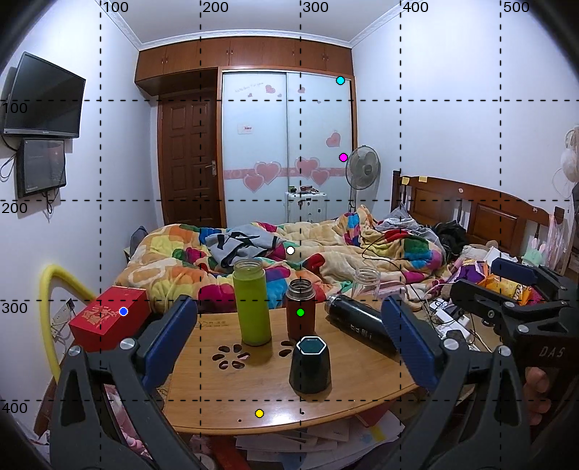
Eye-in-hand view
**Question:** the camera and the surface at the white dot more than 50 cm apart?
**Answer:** Yes.

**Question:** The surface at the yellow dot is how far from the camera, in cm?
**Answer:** 26.5 cm.

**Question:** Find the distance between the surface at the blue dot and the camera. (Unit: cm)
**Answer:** 47.0 cm.

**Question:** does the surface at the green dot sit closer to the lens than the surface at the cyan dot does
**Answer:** Yes.

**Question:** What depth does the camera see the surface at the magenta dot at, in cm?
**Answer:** 248.5 cm.

